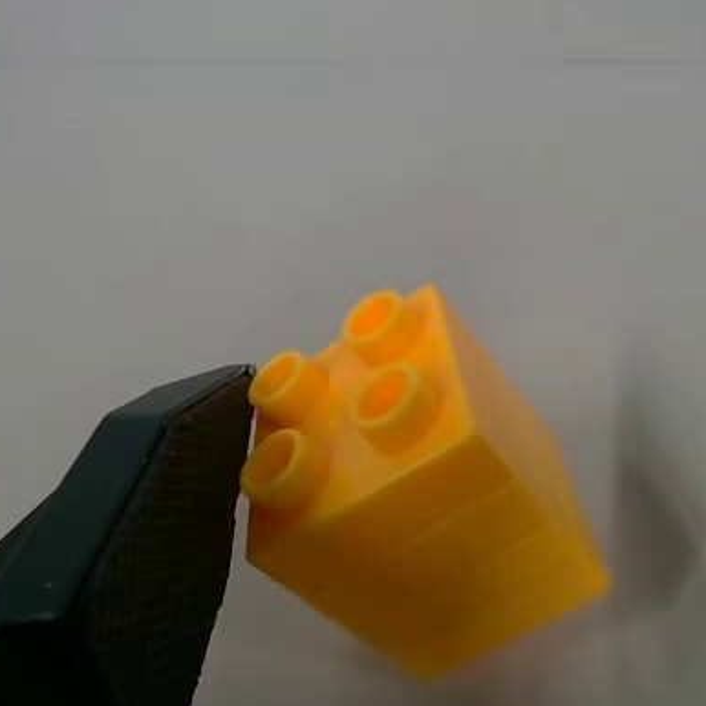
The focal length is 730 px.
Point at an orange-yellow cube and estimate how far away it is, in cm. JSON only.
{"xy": [419, 502], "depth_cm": 8.5}
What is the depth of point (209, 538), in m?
0.08
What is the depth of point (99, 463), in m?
0.07
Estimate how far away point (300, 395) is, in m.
0.10
